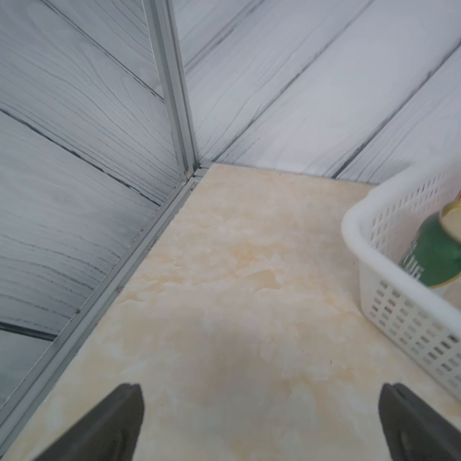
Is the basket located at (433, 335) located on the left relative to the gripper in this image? No.
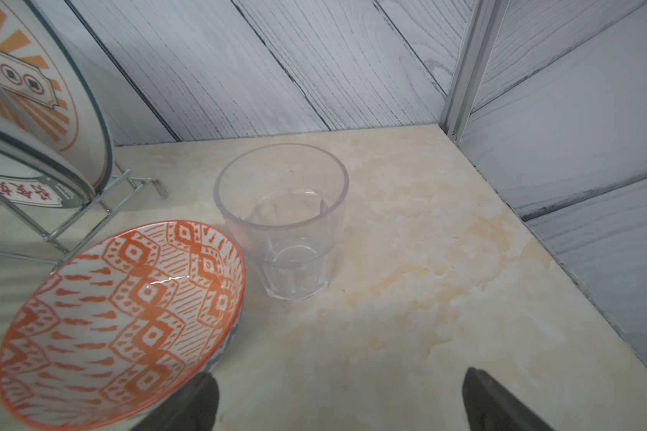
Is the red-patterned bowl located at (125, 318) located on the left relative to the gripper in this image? Yes.
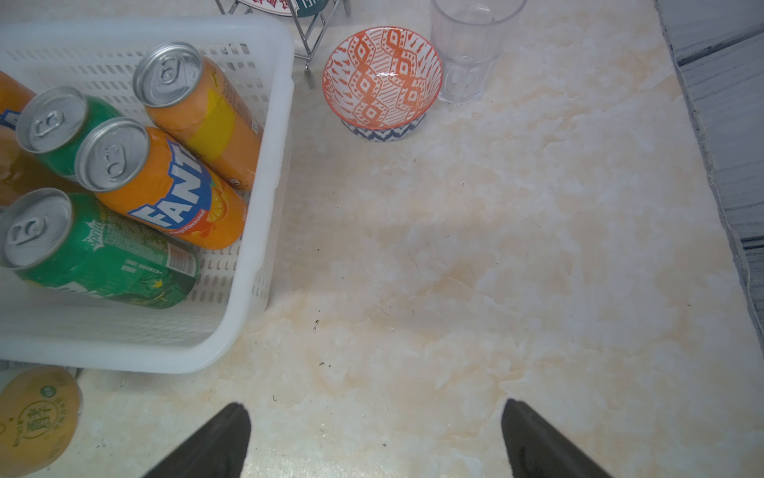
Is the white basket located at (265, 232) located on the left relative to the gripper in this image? Yes.
